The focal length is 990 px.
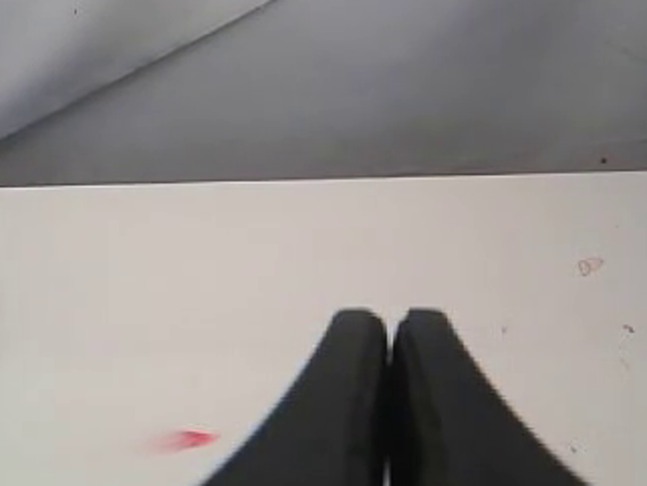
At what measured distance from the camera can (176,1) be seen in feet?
2.577

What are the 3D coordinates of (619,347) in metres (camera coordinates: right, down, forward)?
(0.151, 0.053, 0.505)

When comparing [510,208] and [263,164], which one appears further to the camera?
[263,164]

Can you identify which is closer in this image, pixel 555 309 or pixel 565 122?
pixel 555 309

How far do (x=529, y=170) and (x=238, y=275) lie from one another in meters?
0.324

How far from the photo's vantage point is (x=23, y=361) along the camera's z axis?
544 mm

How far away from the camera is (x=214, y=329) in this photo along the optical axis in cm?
55.2

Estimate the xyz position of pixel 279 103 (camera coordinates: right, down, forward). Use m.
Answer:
(-0.037, -0.116, 0.825)

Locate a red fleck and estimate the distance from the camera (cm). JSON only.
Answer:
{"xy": [192, 440], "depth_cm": 47.2}

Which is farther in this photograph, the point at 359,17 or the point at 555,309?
the point at 359,17

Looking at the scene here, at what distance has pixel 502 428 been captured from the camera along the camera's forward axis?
93mm

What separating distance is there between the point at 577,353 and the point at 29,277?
1.100ft

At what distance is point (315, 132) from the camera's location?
2.738 ft

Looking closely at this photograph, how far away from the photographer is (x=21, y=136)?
34.49 inches

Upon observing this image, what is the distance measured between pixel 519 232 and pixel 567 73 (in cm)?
21.2

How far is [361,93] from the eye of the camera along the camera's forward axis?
80.9 cm

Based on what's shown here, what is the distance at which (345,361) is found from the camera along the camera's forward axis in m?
0.111

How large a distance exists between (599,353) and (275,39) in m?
0.406
